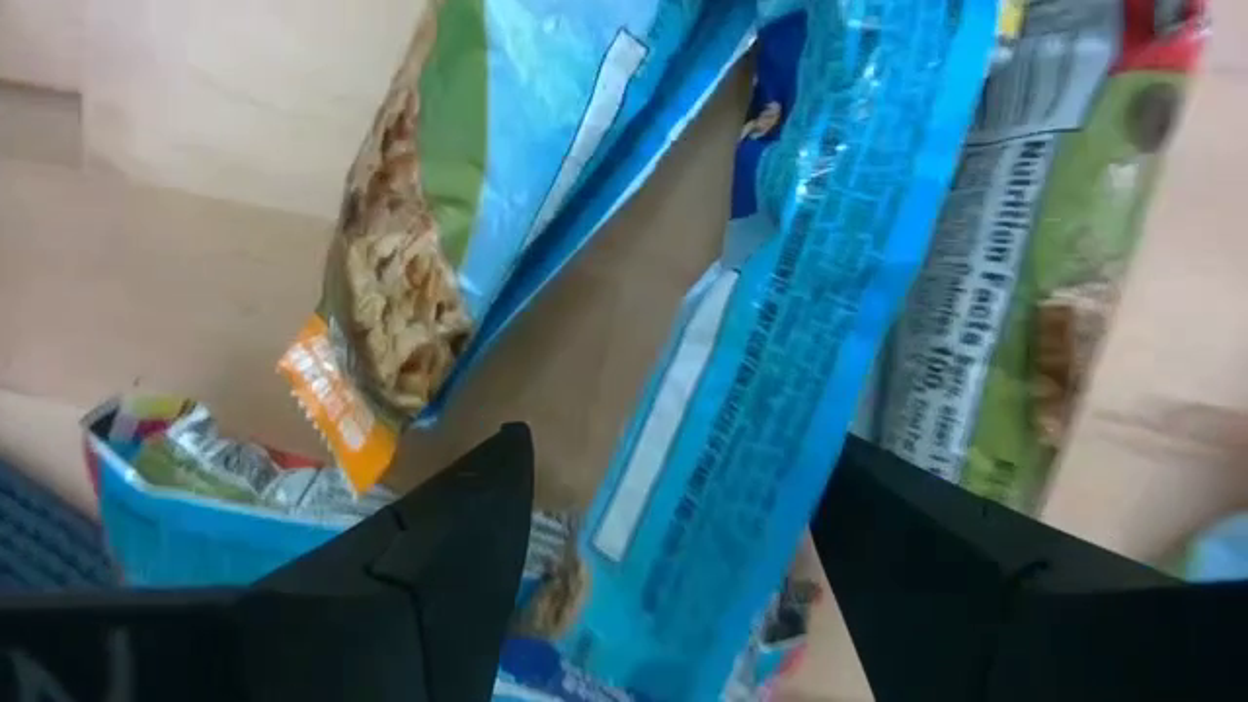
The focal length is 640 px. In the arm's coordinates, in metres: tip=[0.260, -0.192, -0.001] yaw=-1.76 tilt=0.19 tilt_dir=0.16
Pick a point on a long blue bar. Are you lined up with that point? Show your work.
Long blue bar: at (780, 332)
Spot straight below the gripper: (681, 457)
Error right in the image ≈ 0.011 m
Error up in the image ≈ 0.026 m
Image right, in the arm's axes = (cos(yaw), sin(yaw)) = (cos(-1.76), sin(-1.76)) = (-0.188, -0.982)
Image up, in the arm's axes = (-sin(yaw), cos(yaw)) = (0.982, -0.188)
Move = error right * image right + error up * image up = 0.011 * (-0.188, -0.982) + 0.026 * (0.982, -0.188) = (0.023, -0.016) m
Goal = tip + move = (0.260, -0.192) + (0.023, -0.016) = (0.283, -0.208) m
Length of the move = sqrt(0.023^2 + (-0.016)^2) = 0.028 m
Lined up (within 0.02 m)? 0.028 >= 0.02, so no
